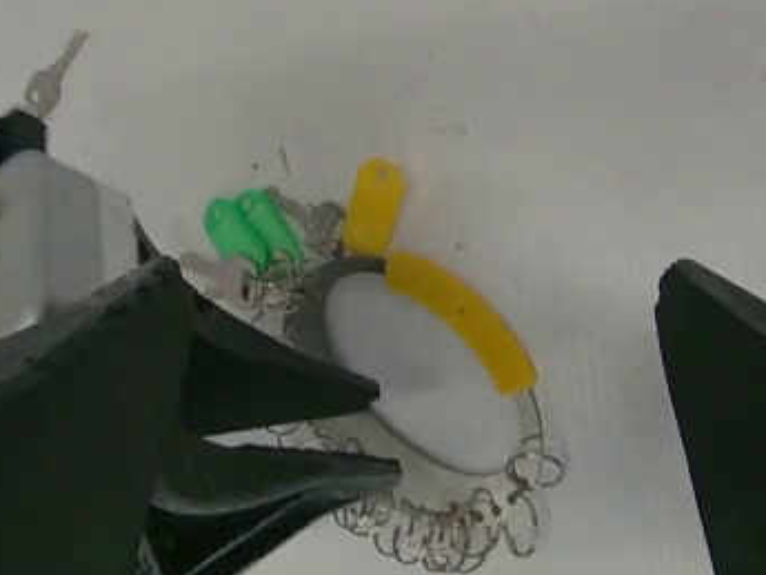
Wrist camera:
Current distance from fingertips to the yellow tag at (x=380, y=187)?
Looks like 235 mm.
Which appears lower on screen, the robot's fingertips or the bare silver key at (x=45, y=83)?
The robot's fingertips are lower in the 2D image.
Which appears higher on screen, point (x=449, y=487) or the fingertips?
In the image, the fingertips appear higher than point (x=449, y=487).
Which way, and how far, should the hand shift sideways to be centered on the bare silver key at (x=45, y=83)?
Probably 214 mm left.
